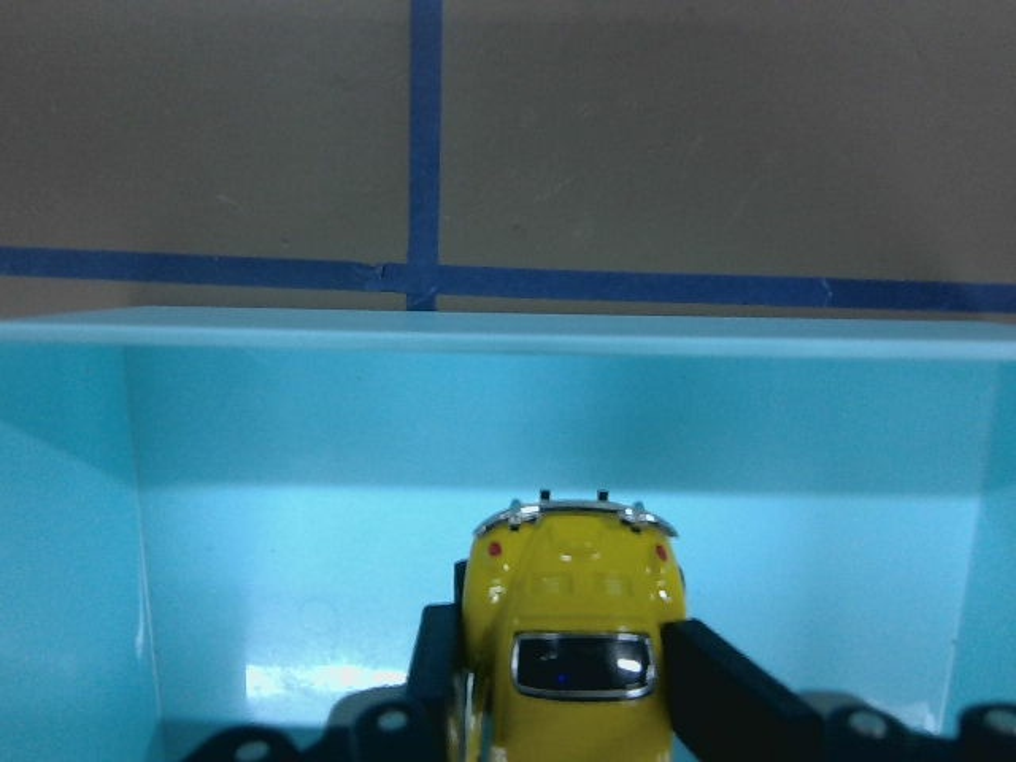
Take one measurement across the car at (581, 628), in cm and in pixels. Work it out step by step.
Physical size ≈ 3.8 cm
Endpoints: (462, 622), (659, 632)
Size in the image = √((659 − 462)² + (632 − 622)²) = 197 px
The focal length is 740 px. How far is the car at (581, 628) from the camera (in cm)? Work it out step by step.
Depth = focal length × physical size / size in the image = 740 × 3.8 / 197 = 14.3 cm
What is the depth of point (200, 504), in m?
0.255
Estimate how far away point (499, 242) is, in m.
0.236
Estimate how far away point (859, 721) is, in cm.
10.5
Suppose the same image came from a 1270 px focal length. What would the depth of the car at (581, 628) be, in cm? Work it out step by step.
Depth = focal length × physical size / size in the image = 1270 × 3.8 / 197 = 24.5 cm
